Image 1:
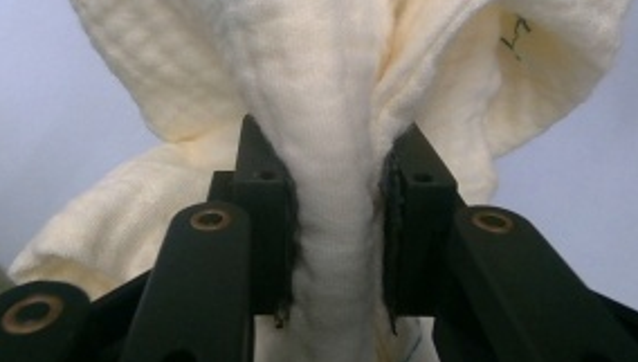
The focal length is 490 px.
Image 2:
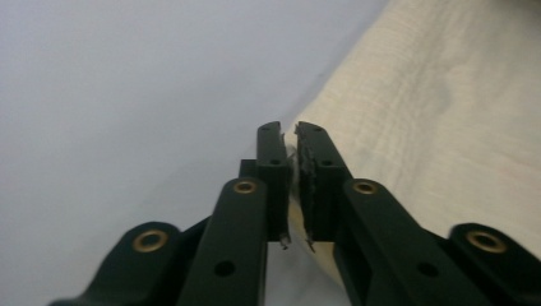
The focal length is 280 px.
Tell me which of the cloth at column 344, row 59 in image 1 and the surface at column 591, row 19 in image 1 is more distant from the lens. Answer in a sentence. I'd go with the surface at column 591, row 19 in image 1.
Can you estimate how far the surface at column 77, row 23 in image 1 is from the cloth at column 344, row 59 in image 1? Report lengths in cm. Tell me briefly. Approximately 23.4 centimeters.
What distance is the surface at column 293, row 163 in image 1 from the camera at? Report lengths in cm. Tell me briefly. Its depth is about 8.8 centimeters.
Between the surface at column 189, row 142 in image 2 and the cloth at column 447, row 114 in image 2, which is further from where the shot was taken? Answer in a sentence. The cloth at column 447, row 114 in image 2 is the more distant one.
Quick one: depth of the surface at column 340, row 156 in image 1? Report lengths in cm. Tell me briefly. It's roughly 8.7 centimeters from the lens.
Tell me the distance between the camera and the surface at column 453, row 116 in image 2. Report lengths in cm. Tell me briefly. It's about 16.4 centimeters away.
